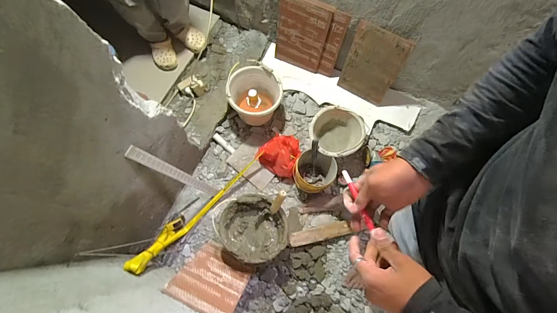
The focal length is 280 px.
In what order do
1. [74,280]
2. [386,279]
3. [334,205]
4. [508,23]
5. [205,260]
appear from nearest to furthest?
[386,279] → [74,280] → [508,23] → [205,260] → [334,205]

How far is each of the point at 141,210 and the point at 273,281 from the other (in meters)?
0.629

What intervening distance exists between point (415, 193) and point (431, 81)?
1058 millimetres

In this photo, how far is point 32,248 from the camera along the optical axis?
67.5 cm

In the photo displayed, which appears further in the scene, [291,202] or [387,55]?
[291,202]

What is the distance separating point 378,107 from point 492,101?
1.064 metres

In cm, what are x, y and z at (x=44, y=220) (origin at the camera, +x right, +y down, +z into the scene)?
(-56.4, 15.5, 68.2)

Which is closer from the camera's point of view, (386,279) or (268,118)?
(386,279)

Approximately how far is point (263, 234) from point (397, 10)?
40.58 inches

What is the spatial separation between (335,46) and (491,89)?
1.005 m

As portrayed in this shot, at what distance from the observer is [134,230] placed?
1.086 m

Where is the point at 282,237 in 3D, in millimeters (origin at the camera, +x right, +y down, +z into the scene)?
(17, 325, 1117)

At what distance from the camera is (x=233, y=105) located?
1227 mm

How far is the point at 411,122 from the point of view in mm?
1361

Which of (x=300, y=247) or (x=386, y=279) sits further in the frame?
(x=300, y=247)

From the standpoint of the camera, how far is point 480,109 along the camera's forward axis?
1.241 feet

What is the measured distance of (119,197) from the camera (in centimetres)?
90.6

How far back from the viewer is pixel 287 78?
1.451 meters

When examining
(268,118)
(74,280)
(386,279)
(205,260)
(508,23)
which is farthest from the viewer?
(268,118)

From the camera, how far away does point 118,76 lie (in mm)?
689

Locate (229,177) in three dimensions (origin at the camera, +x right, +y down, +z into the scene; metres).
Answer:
(-0.239, 0.104, 1.368)

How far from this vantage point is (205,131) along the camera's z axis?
1.359 metres

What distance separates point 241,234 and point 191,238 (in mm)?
274
